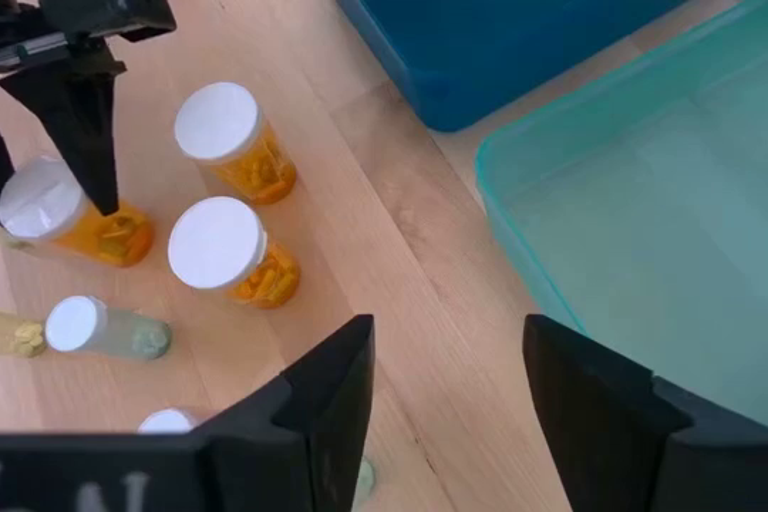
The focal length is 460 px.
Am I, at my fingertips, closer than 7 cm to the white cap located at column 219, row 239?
no

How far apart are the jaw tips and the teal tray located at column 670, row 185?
about 20.5 cm

